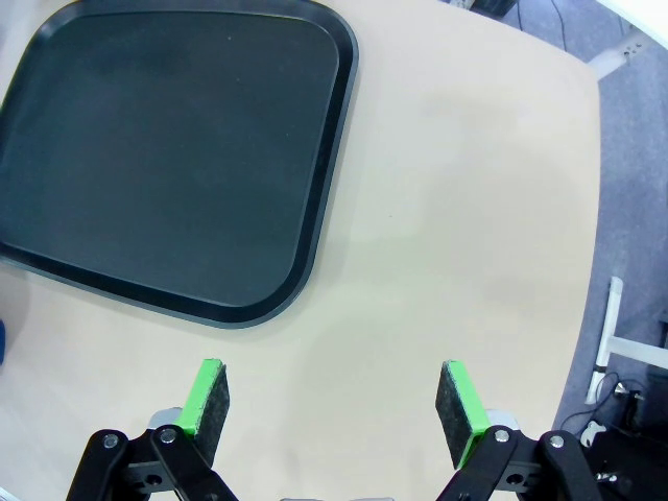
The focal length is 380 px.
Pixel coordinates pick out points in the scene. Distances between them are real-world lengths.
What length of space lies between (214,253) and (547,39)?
1.644m

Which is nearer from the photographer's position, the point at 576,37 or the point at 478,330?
the point at 478,330

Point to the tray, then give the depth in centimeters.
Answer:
(168, 146), 26.8 centimeters

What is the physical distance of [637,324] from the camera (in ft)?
4.059

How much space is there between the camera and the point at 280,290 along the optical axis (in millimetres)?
268

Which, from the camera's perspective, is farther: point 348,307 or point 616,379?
point 616,379

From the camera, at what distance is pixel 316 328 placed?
0.276 metres

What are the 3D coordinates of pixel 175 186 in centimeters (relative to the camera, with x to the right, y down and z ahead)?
(-12.2, -5.5, 26.8)

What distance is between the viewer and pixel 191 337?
270 mm

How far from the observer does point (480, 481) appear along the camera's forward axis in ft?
0.232

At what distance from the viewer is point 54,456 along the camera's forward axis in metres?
0.262

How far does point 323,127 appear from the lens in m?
0.274

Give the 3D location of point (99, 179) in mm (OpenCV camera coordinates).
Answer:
(-194, -66, 265)

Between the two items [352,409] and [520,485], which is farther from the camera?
[352,409]

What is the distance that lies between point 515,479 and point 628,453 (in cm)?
155.7

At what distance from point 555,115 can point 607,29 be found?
5.870 ft

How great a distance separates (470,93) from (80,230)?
0.347 m

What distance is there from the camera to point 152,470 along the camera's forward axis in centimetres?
8.0
